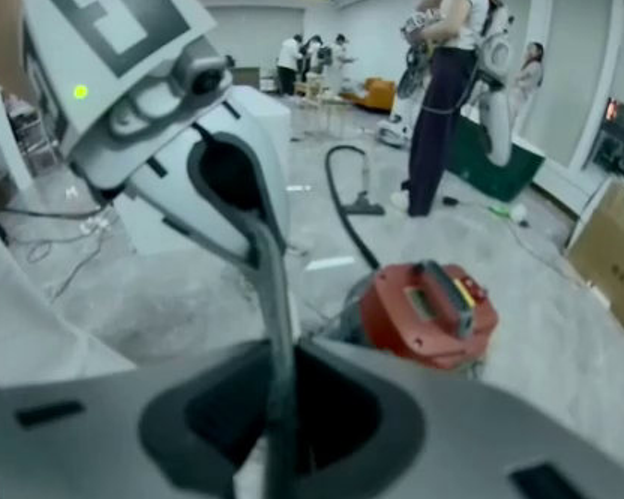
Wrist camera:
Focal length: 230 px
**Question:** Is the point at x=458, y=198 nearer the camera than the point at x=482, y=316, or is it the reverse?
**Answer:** point at x=482, y=316

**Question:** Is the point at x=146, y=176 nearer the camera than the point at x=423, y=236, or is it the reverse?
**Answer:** point at x=146, y=176

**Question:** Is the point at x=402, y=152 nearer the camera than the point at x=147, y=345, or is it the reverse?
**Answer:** point at x=147, y=345

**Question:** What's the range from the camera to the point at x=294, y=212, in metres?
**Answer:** 1.27

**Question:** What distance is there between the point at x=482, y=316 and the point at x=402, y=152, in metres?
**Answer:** 2.38

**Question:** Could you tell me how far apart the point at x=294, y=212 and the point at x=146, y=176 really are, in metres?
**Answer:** 1.19

